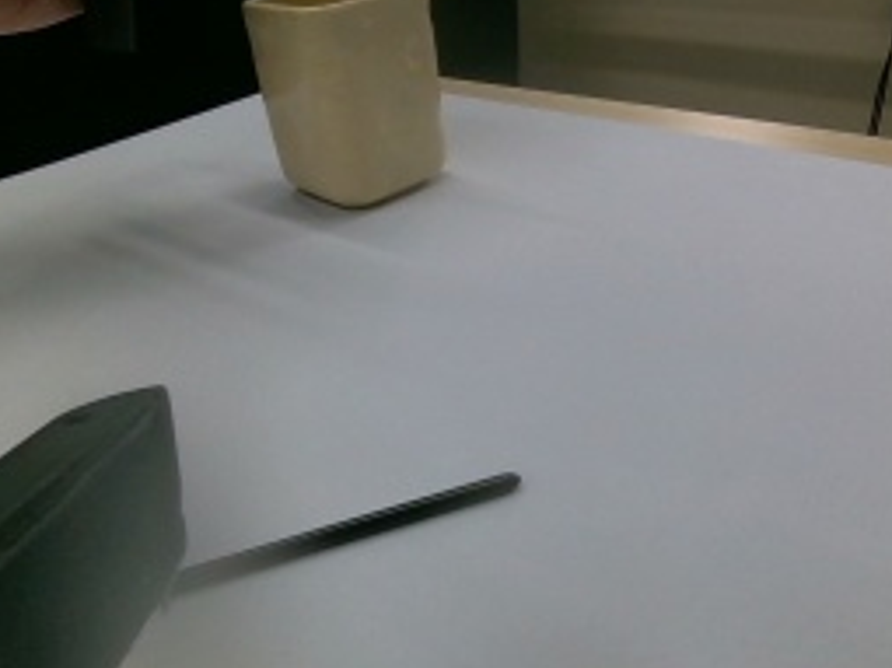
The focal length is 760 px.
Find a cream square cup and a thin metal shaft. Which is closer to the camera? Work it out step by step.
Cream square cup: pixel (337, 29), depth ≈ 38.0 cm
Thin metal shaft: pixel (292, 547), depth ≈ 23.0 cm
Comparison: 23.0 < 38.0
Closer: thin metal shaft
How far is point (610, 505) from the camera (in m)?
0.231
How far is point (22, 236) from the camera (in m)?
0.462
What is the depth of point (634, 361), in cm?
29.1
